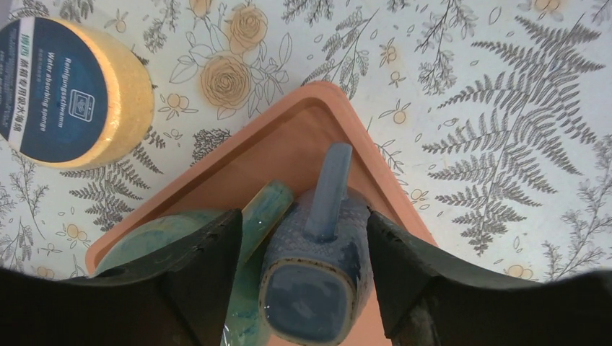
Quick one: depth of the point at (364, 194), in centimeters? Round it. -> 21 cm
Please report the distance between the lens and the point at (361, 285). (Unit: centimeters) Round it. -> 14 cm
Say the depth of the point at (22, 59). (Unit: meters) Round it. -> 0.20 m
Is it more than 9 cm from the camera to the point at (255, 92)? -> yes
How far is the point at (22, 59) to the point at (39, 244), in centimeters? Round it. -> 17 cm
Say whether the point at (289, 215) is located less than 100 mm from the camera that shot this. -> no
